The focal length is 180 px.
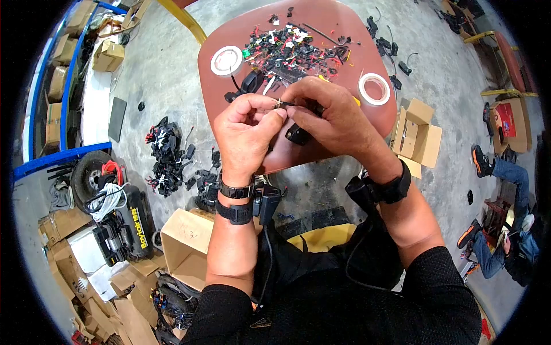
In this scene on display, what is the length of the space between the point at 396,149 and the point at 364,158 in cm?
52.2

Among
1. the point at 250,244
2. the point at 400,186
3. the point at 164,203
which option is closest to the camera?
the point at 400,186

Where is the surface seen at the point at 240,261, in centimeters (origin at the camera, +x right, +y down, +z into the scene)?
(-6.9, 14.9, 27.6)

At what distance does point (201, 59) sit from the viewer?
0.31m

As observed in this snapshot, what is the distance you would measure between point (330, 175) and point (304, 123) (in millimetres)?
596

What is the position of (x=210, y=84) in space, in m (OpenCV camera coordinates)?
(-0.148, -0.193, 0.319)

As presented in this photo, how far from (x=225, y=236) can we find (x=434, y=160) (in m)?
0.84

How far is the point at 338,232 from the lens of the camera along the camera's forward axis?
0.54m

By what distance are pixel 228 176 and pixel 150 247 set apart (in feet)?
4.00

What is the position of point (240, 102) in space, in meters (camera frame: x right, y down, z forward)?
(-0.048, -0.088, 0.198)

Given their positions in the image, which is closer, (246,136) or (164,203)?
(246,136)

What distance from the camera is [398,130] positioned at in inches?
21.87

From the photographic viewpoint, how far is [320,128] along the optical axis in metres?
0.20

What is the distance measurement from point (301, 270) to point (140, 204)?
1.07m

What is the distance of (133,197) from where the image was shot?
794 millimetres

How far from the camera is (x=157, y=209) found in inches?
39.05

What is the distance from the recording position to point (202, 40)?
1.100ft

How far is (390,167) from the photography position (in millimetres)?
203

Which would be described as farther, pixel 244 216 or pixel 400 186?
pixel 244 216

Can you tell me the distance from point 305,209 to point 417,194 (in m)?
0.64

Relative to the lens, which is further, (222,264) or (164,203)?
(164,203)

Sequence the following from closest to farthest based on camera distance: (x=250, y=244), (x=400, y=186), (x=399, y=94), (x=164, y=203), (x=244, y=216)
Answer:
(x=400, y=186), (x=244, y=216), (x=250, y=244), (x=399, y=94), (x=164, y=203)

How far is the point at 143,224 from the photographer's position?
0.89 m
